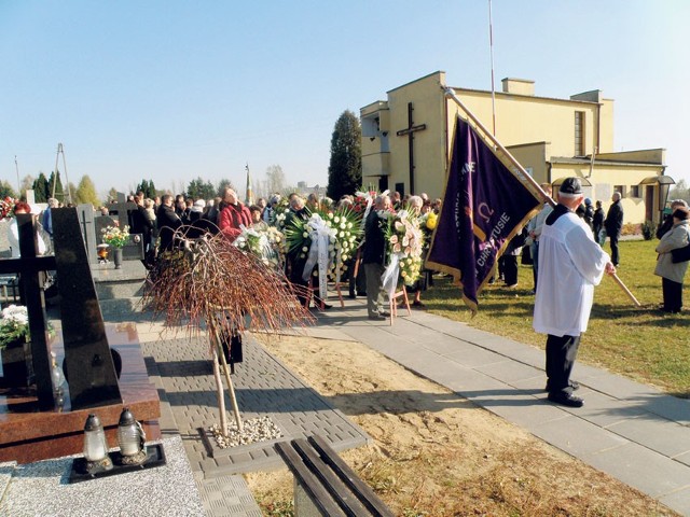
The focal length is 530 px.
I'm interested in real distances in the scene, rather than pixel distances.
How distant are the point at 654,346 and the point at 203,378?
233 inches

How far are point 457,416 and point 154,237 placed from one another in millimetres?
12943

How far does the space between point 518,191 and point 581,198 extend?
70 cm

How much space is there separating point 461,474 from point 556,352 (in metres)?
1.85

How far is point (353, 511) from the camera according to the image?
2.52m

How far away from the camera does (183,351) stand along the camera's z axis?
7262 mm

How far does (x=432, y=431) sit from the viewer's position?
4719mm

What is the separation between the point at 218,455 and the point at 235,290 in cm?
131

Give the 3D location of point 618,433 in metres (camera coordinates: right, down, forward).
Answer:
(2.33, 1.49, 4.49)

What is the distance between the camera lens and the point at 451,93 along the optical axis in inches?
227

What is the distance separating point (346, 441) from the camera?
14.4ft

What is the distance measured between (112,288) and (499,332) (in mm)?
7400

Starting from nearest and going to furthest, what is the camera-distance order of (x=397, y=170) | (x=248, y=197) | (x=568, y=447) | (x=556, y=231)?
(x=568, y=447) → (x=556, y=231) → (x=248, y=197) → (x=397, y=170)

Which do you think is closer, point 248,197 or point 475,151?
point 475,151

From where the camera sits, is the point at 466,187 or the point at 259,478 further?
the point at 466,187

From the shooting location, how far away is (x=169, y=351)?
7.28 meters

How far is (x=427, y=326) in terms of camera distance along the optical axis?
27.8ft

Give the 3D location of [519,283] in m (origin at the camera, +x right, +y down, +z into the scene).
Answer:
(4.10, 0.60, 12.41)

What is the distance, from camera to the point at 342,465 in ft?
9.69

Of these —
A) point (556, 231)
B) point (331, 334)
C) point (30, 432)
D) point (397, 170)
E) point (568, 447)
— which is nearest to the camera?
point (30, 432)

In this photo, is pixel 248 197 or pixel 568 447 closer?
pixel 568 447

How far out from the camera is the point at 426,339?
770 cm

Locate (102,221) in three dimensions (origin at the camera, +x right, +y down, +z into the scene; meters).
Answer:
(-7.40, -1.14, 16.09)
